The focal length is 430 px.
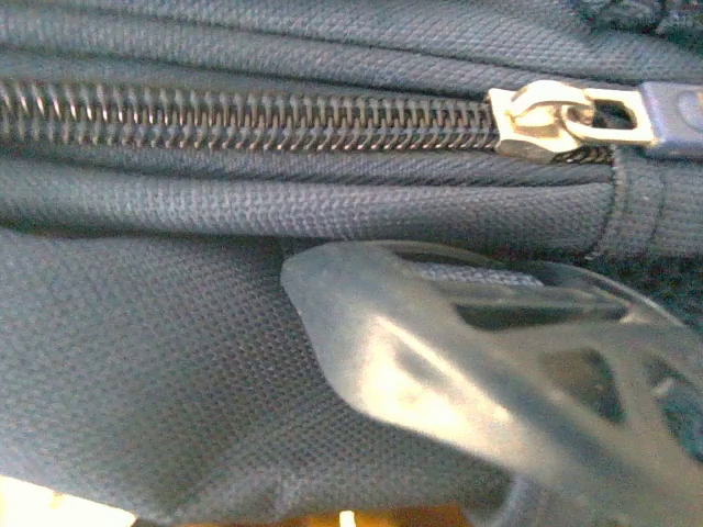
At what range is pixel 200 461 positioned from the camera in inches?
2.52
